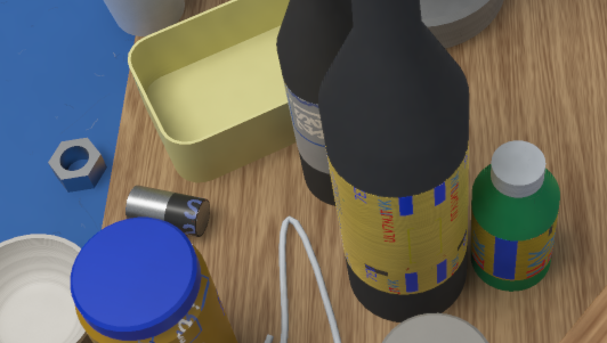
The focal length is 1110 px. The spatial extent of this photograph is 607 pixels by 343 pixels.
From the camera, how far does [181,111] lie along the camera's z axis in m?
0.799

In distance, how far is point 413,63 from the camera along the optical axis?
51.1 centimetres

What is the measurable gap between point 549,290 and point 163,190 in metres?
0.259

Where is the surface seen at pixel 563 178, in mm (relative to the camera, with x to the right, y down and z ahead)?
(172, 5, 736)

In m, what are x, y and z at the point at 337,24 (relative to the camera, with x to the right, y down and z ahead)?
(0.018, -0.080, 0.608)

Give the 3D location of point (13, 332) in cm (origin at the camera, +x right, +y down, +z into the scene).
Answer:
(-18.6, 10.3, 71.7)

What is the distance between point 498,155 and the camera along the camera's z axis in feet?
2.043

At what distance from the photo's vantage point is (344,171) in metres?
0.568

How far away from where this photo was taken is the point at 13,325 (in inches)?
28.32

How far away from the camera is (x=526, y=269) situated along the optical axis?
0.672 m

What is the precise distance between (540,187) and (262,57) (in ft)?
0.887

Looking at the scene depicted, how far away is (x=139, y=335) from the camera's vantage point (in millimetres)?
566

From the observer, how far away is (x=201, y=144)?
73.1 centimetres

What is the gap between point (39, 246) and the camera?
0.727 m
